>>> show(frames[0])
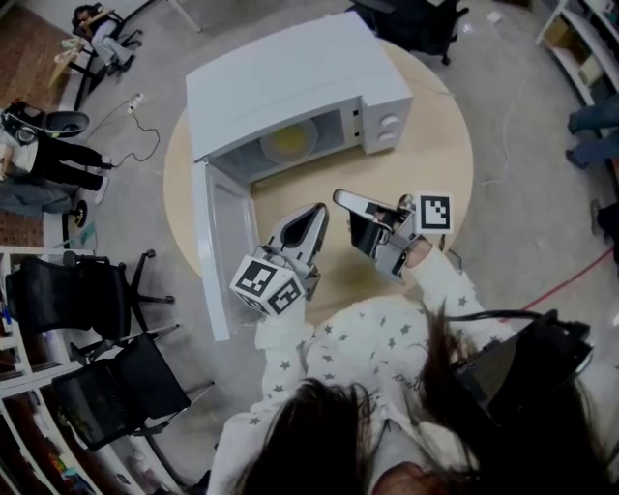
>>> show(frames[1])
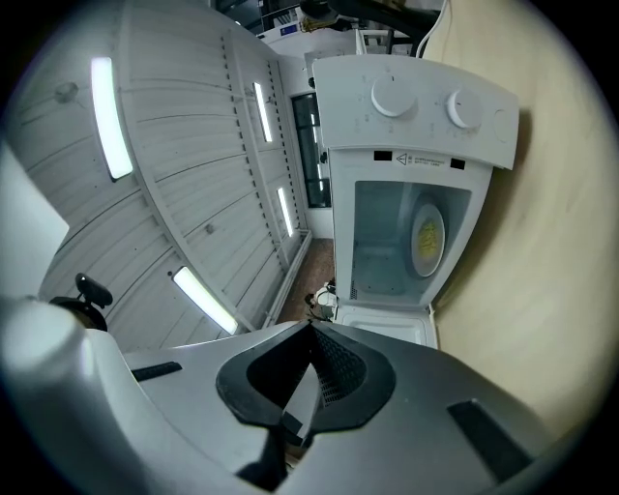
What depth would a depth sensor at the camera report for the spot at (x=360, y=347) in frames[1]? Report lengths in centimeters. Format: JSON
{"answer_cm": 6.7}

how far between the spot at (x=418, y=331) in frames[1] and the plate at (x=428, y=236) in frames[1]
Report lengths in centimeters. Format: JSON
{"answer_cm": 22.7}

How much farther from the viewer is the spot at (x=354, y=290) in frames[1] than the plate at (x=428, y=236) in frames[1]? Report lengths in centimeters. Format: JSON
{"answer_cm": 9.8}

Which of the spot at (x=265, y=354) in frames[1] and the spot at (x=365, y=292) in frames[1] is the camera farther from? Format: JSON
{"answer": "spot at (x=365, y=292) in frames[1]"}

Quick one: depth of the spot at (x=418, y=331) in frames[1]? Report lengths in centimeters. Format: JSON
{"answer_cm": 27.7}

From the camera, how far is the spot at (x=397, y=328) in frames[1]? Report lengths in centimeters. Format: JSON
{"answer_cm": 28.8}

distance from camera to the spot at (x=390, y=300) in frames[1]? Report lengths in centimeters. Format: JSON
{"answer_cm": 32.6}

